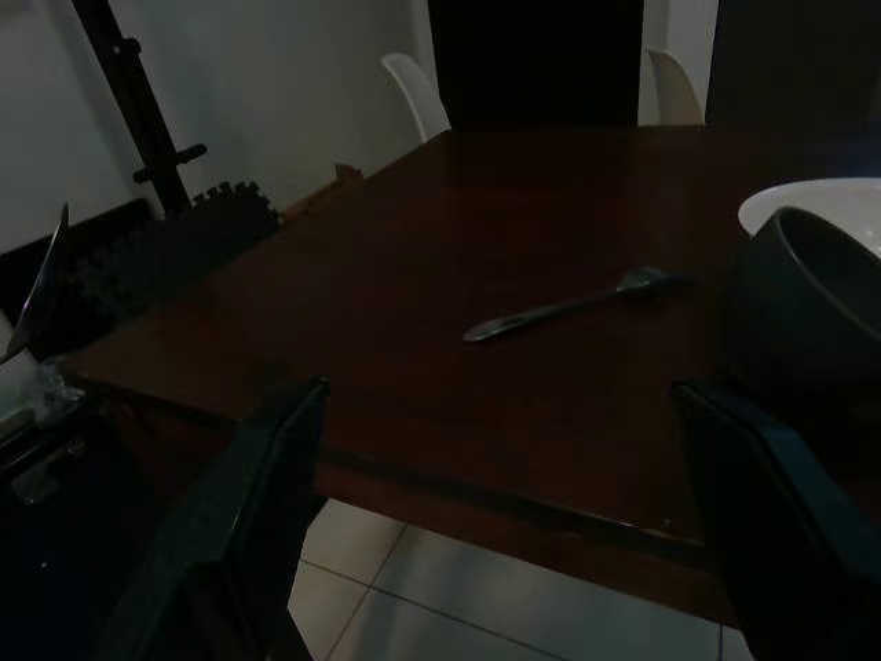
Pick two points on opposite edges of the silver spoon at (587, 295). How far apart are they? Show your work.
Real span ≈ 14.0 cm
Edges: (467, 331), (667, 272)
Span in pixels = √((667 − 467)² + (331 − 272)²) = 209 px
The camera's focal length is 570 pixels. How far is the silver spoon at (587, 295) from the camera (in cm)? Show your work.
Depth = focal length × real span ÷ span in pixels = 570 × 14.0 ÷ 209 = 38.2 cm
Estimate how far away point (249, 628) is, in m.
0.071
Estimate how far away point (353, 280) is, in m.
0.461
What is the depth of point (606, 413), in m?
0.278
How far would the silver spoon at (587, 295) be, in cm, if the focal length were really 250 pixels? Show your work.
Depth = focal length × real span ÷ span in pixels = 250 × 14.0 ÷ 209 = 16.7 cm
